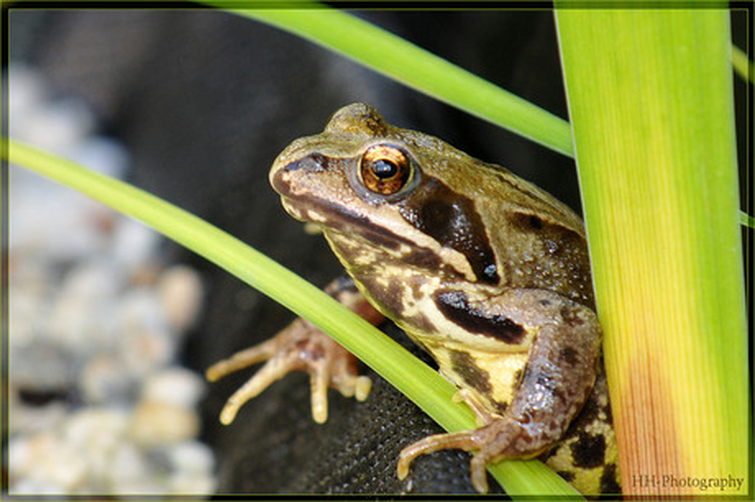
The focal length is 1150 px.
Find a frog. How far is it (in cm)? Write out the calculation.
Location: (452, 294)
Opposite edges: (301, 140), (619, 491)
Size in the image = √((619 - 301)² + (491 - 140)²) = 474 px
Physical size ≈ 5.5 cm
Depth = focal length · physical size / size in the image = 1150 · 5.5 / 474 = 13.3 cm
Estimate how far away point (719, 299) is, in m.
0.11
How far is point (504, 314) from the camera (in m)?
0.13
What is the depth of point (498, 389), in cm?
13.8
